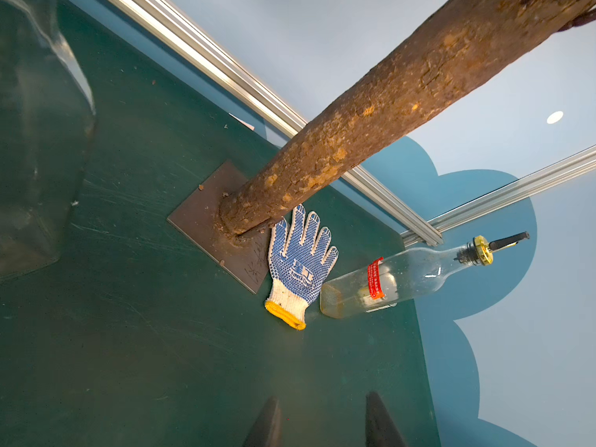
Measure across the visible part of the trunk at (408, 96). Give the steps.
Real span ≈ 5.2 cm
Edges: (382, 60), (426, 121)
Span in pixels = √((426 - 382)² + (121 - 60)²) = 75 px
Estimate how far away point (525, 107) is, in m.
0.478
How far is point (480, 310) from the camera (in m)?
0.640
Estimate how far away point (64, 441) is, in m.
0.204
